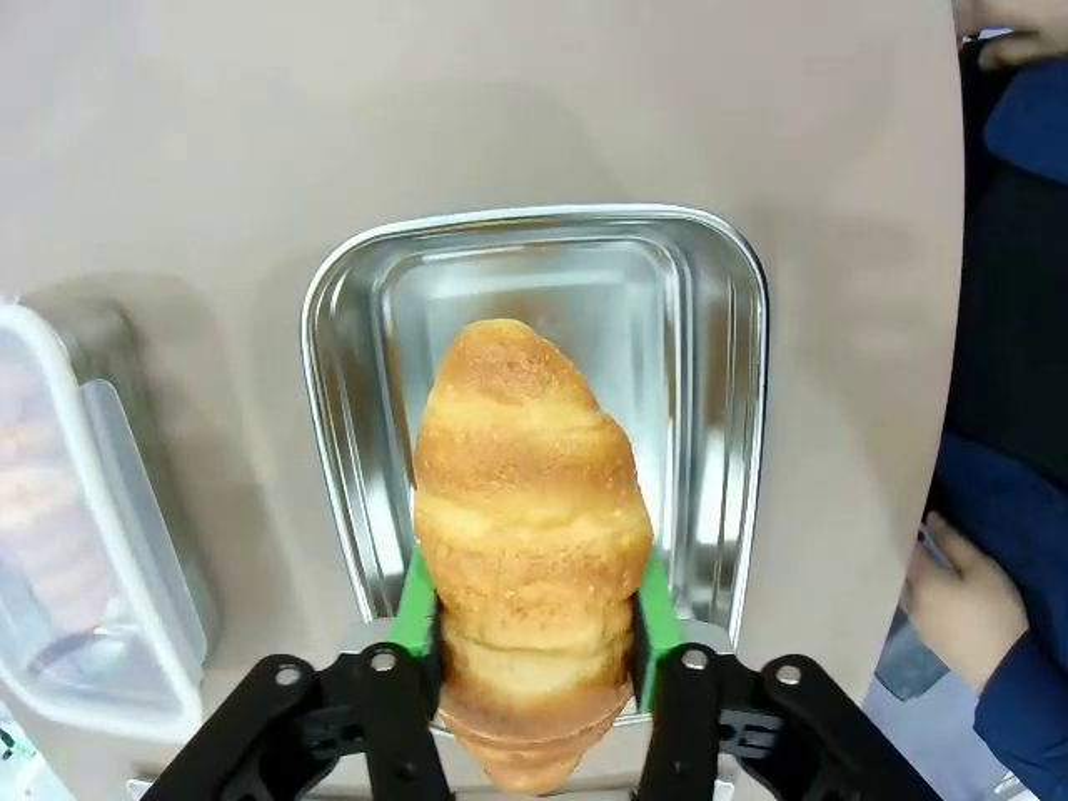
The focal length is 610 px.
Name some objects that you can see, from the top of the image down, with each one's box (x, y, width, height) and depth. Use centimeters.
1. silver metal tray: [302, 205, 466, 437], 20.7 cm
2. clear plastic container: [0, 304, 209, 437], 23.4 cm

